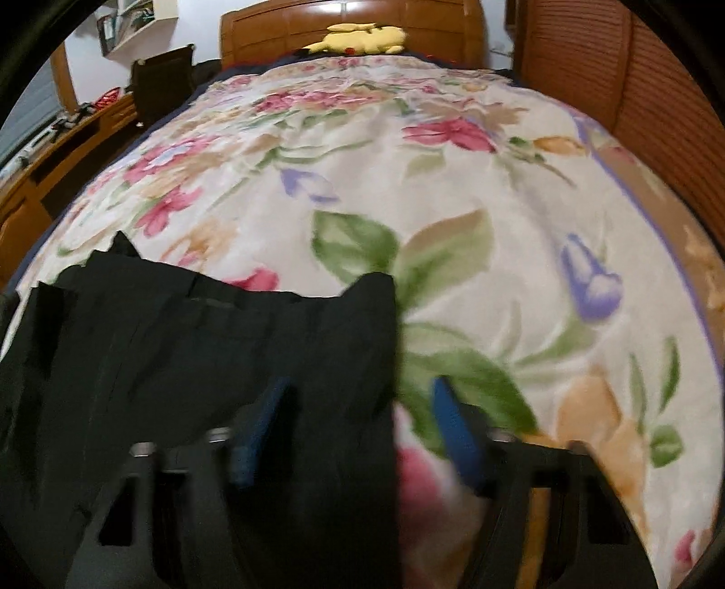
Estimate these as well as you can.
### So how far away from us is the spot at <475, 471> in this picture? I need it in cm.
6.5

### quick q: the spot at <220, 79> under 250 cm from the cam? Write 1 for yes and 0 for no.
1

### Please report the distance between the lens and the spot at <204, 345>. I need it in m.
0.142

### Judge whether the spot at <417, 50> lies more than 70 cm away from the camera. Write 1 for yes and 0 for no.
1

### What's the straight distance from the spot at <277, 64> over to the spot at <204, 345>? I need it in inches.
62.3

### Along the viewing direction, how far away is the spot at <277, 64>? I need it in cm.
107.4

